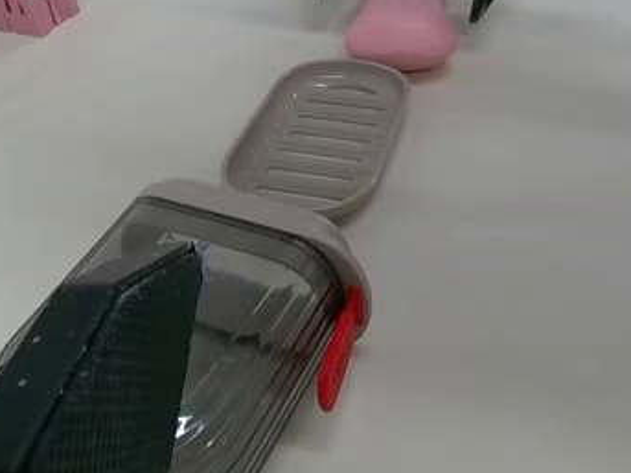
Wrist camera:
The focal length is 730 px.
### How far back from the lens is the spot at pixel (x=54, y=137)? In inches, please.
I'd say 11.6 inches.

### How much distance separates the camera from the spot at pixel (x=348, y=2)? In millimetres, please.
361 millimetres, roughly.

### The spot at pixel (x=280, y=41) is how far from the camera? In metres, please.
Somewhere near 0.337 metres.

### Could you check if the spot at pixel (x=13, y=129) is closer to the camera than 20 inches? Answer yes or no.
yes

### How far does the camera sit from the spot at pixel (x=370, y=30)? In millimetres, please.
The spot at pixel (x=370, y=30) sits about 307 millimetres away.

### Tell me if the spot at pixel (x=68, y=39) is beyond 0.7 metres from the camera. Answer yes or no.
no

